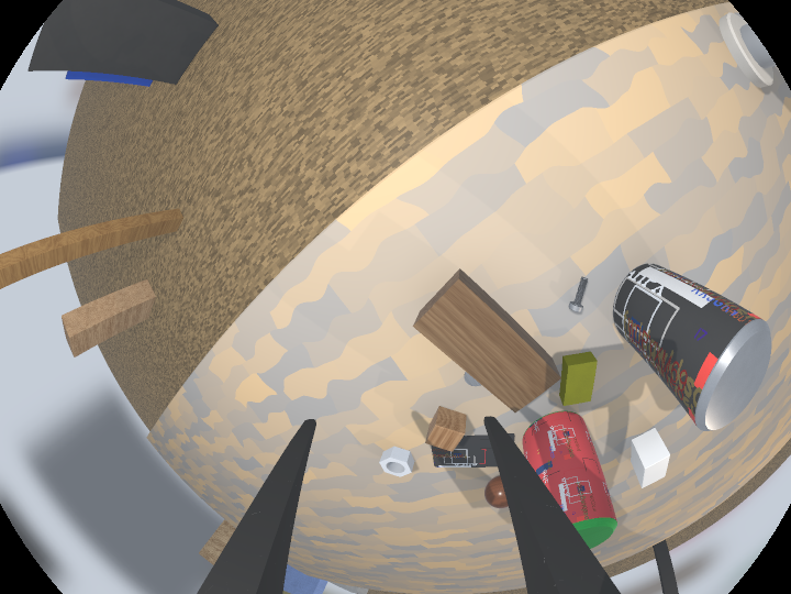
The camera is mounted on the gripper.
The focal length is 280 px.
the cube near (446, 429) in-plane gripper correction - Right by 1.6 in, down by 2.8 in.
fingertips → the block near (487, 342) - 3.2 in.
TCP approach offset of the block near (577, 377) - 1.7 in.
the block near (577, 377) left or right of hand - Right.
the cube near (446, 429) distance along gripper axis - 2.3 in.
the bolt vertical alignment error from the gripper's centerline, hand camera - Up by 2.0 in.
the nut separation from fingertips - 6.4 in.
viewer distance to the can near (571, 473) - 5.6 in.
